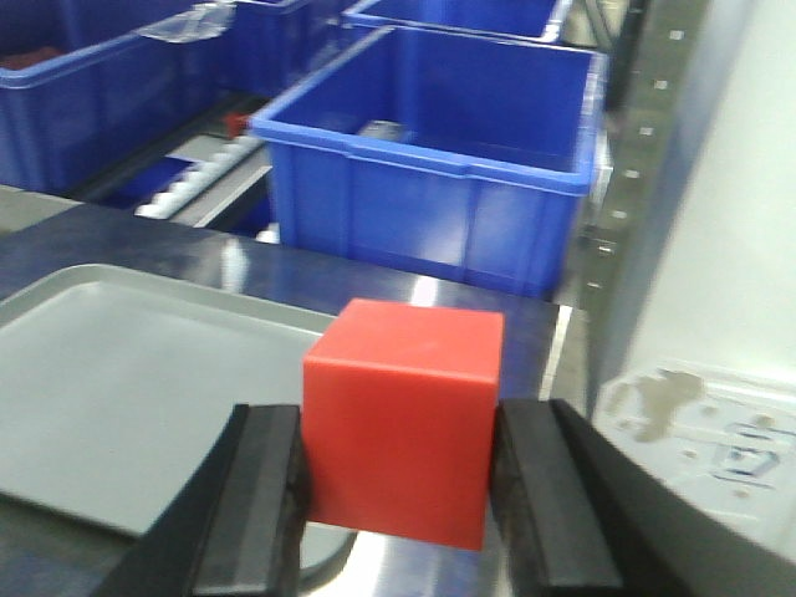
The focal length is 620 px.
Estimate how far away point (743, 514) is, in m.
0.913
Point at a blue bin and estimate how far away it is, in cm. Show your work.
Pixel: (468, 198)
Opposite edges: (253, 126), (591, 178)
Span in the image = √((591 - 253)² + (178 - 126)²) = 342 px
Physical span ≈ 33.4 cm
Distance = focal length · physical span / span in the image = 620 · 33.4 / 342 = 60.5 cm
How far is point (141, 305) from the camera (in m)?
0.552
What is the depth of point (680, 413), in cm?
86.6
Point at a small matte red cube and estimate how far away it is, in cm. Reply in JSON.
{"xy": [402, 376], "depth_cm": 10.6}
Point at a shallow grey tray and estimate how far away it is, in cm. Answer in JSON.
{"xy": [128, 366], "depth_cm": 48.0}
